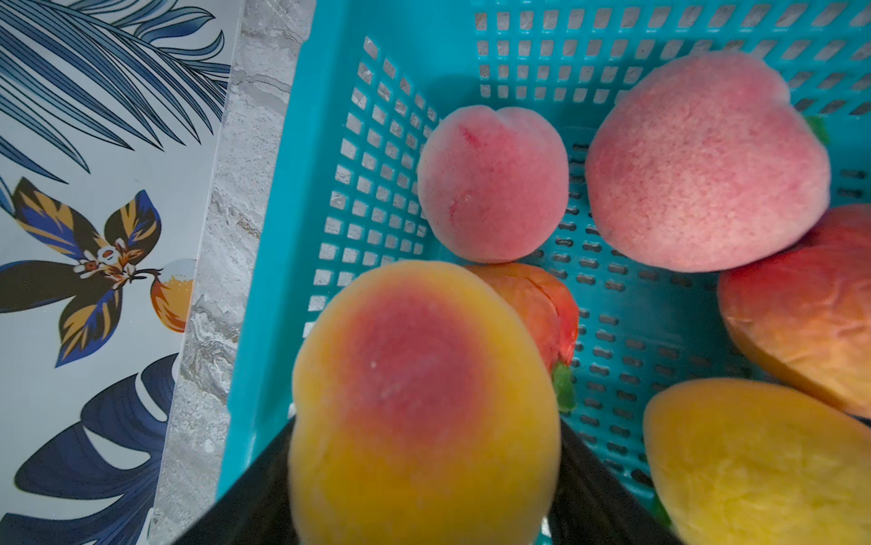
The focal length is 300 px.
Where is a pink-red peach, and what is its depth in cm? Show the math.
Pixel: (494, 161)
Edge pixels: (418, 184), (567, 184)
Size in pixels = 567 - 418 = 149 px
Physical size: about 6.6 cm
Depth = focal length * physical size / size in pixels = 300 * 6.6 / 149 = 13.3 cm
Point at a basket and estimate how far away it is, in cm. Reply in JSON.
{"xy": [397, 61], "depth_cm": 14.6}
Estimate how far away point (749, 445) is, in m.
0.097
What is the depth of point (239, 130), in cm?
27.4
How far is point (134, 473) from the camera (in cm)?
28.2
